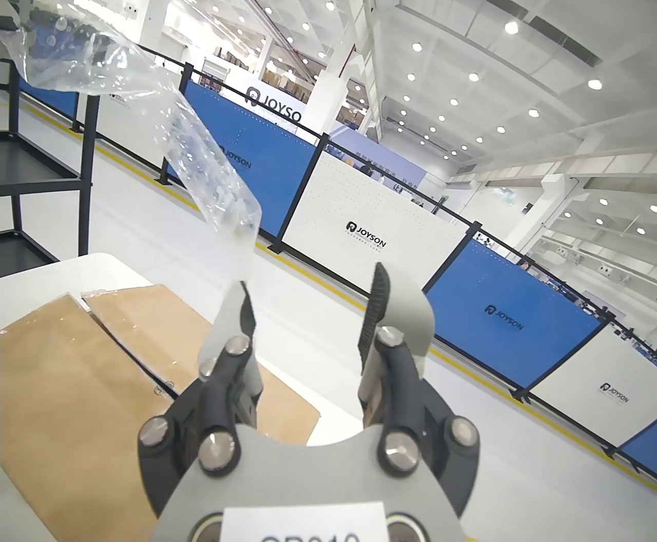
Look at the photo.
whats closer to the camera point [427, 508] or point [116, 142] Point [427, 508].
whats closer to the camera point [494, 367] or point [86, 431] Point [86, 431].
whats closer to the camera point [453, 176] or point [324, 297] Point [324, 297].
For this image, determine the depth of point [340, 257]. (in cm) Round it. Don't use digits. Two hundred forty-six centimetres.
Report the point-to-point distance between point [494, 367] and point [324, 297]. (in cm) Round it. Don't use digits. One hundred eighty-seven centimetres.
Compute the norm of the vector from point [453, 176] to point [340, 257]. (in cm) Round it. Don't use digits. Five hundred thirteen centimetres.
